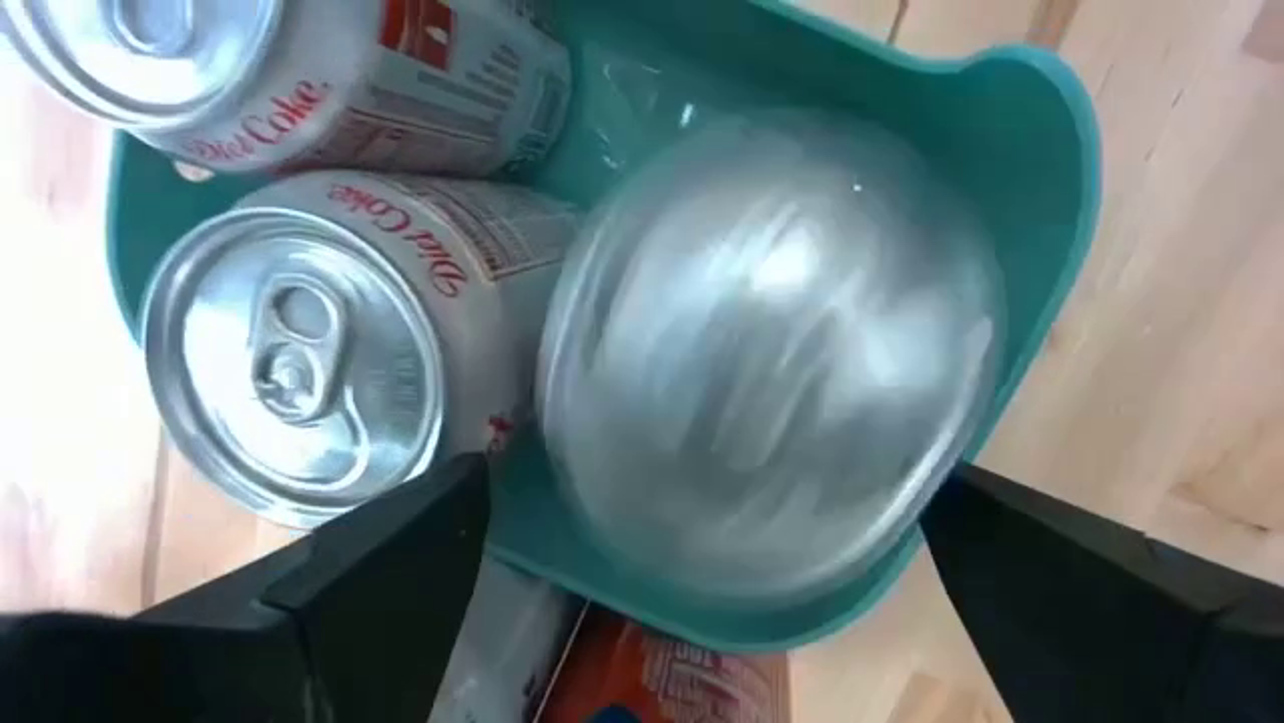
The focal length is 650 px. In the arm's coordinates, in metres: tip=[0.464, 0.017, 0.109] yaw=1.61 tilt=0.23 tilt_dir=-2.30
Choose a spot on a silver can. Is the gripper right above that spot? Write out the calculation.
Silver can: at (255, 83)
Going straight down, the gripper lands at: (707, 482)
Gap right in the image ≈ -0.065 m
Gap up in the image ≈ 0.063 m
Image right, in the arm's axes = (cos(yaw), sin(yaw)) = (cos(1.61), sin(1.61)) = (-0.039, 0.999)
Image up, in the arm's axes = (-sin(yaw), cos(yaw)) = (-0.999, -0.039)
Move = gap right * image right + gap up * image up = -0.065 * (-0.039, 0.999) + 0.063 * (-0.999, -0.039) = (-0.060, -0.067) m
New position = tip + move = (0.464, 0.017) + (-0.060, -0.067) = (0.404, -0.050) m
Distance to move = sqrt((-0.060)^2 + (-0.067)^2) = 0.090 m
Lined up (within 0.02 m)? 0.090 >= 0.02, so no
